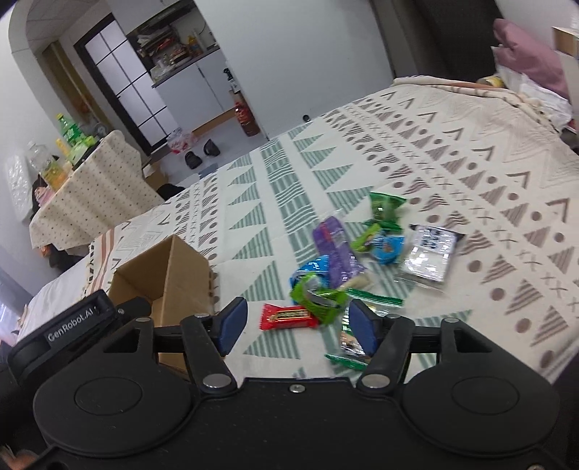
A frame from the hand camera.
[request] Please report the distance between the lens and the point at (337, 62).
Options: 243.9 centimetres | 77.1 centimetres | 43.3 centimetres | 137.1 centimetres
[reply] 137.1 centimetres
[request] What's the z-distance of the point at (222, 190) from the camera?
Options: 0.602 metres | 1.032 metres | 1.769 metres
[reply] 0.602 metres
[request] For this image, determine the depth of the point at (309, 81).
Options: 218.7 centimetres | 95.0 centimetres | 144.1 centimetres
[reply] 144.1 centimetres
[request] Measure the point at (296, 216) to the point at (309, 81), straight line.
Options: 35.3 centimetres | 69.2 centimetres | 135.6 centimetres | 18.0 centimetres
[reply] 135.6 centimetres
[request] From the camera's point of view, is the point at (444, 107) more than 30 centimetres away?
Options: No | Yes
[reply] Yes
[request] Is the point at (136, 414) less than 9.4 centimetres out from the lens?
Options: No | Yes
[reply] Yes
